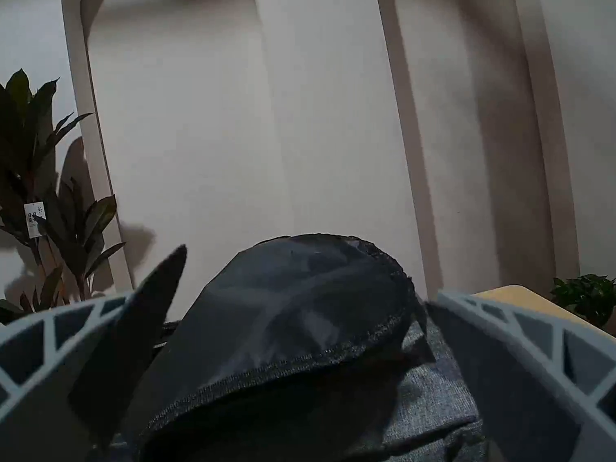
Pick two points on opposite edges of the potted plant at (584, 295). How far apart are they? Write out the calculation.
Actual size: about 26.8 cm
Edges: (553, 286), (615, 305)
Size in the image = sqrt((615 - 553)^2 + (305 - 286)^2) = 65 px
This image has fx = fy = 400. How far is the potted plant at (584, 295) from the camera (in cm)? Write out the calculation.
Depth = focal length * actual size / size in the image = 400 * 26.8 / 65 = 164.9 cm
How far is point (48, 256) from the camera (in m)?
1.47
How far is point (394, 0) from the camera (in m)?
1.81
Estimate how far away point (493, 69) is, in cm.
187.3
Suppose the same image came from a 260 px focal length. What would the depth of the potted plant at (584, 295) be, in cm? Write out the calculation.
Depth = focal length * actual size / size in the image = 260 * 26.8 / 65 = 107.2 cm
